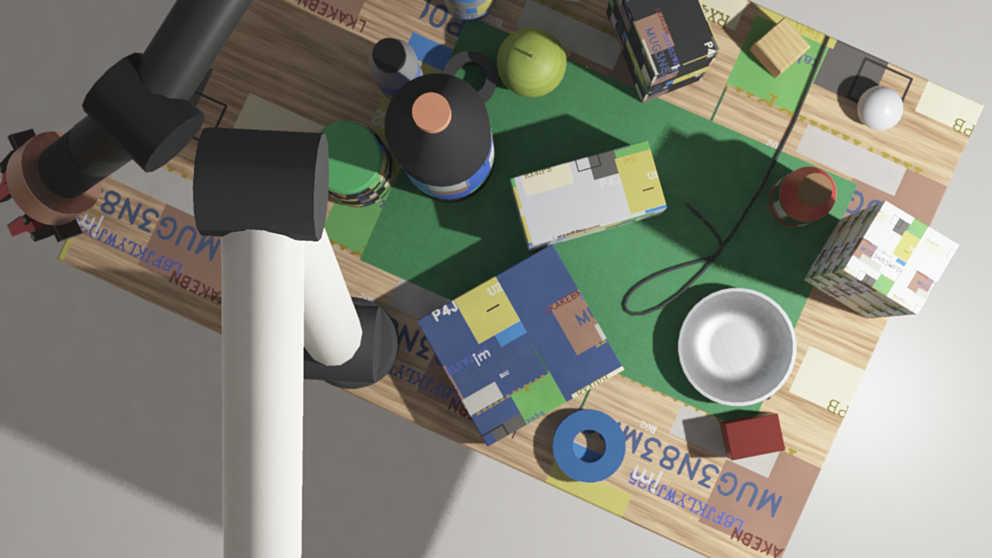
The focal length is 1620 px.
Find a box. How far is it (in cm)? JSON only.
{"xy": [520, 345], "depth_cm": 152.5}
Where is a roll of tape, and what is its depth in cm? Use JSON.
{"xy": [599, 465], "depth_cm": 155.2}
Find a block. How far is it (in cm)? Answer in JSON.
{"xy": [780, 47], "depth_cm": 154.7}
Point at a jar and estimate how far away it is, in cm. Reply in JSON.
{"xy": [357, 164], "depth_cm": 146.7}
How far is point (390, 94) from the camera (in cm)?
154.3
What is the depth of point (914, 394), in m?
2.187
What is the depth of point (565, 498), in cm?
219.0
